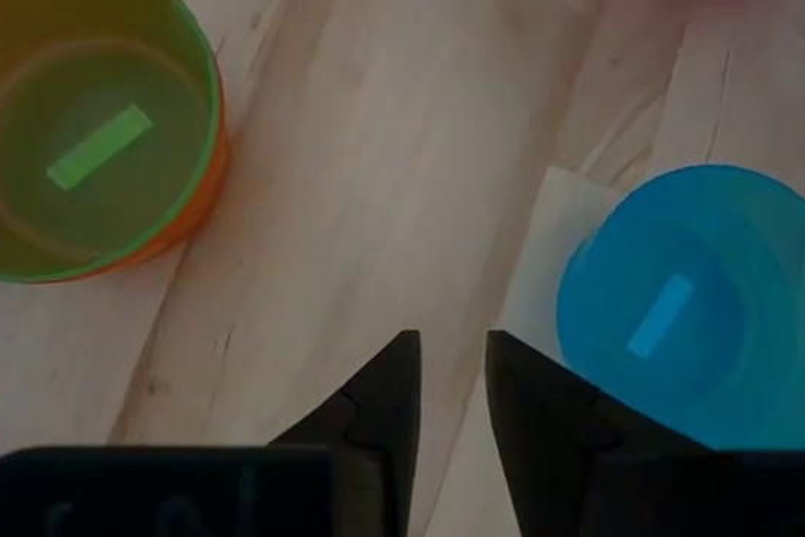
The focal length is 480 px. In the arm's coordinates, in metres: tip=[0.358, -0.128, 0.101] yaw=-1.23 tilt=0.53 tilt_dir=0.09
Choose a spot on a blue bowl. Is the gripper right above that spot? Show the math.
Blue bowl: at (713, 325)
Where the gripper would land: (402, 355)
Gap right in the image ≈ 0.152 m
Gap up in the image ≈ 0.014 m
Image right, in the arm's axes = (cos(yaw), sin(yaw)) = (cos(-1.23), sin(-1.23)) = (0.334, -0.942)
Image up, in the arm's axes = (-sin(yaw), cos(yaw)) = (0.942, 0.334)
Move = gap right × image right + gap up × image up = 0.152 × (0.334, -0.942) + 0.014 × (0.942, 0.334) = (0.064, -0.139) m
New position = tip + move = (0.358, -0.128) + (0.064, -0.139) = (0.422, -0.267) m
Distance to move = √(0.064² + (-0.139)²) = 0.153 m
Lined up (within 0.02 m)? 0.153 ≥ 0.02, so no
